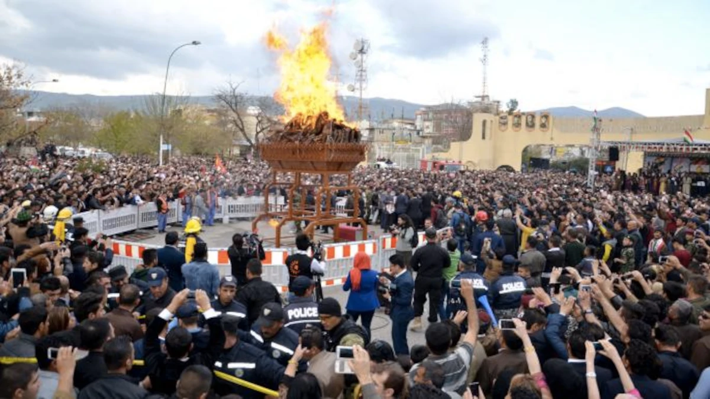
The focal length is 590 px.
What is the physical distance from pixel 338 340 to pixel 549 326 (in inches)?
76.1

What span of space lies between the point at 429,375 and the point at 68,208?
10738 millimetres

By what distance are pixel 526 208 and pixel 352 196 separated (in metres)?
6.09

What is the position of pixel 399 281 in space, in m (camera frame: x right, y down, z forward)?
(0.63, 1.17, 8.34)

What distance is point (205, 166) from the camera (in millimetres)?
44844

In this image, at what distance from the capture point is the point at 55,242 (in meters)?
9.30

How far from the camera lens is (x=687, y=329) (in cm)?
575

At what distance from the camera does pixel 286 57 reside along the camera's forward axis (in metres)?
15.5

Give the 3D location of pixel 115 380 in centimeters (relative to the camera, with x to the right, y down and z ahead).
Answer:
(-168, 127, 411)

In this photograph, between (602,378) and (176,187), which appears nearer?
(602,378)

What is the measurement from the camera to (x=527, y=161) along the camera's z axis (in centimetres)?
7606

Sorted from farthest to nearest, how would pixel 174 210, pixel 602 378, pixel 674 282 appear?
pixel 174 210
pixel 674 282
pixel 602 378

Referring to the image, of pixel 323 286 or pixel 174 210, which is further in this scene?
pixel 174 210

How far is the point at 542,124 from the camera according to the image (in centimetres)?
5391

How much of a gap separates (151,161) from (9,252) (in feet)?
167

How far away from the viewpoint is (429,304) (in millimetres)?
9547

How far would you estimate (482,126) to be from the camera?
58031 millimetres

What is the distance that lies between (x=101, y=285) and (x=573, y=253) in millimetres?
8080

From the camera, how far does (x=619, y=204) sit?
18.5 m

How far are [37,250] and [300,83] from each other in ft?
29.2

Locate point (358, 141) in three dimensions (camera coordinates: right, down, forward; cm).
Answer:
(8, -145, 1473)

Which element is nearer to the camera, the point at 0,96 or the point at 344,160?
the point at 344,160

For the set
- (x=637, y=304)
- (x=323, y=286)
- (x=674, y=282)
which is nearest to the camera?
(x=637, y=304)
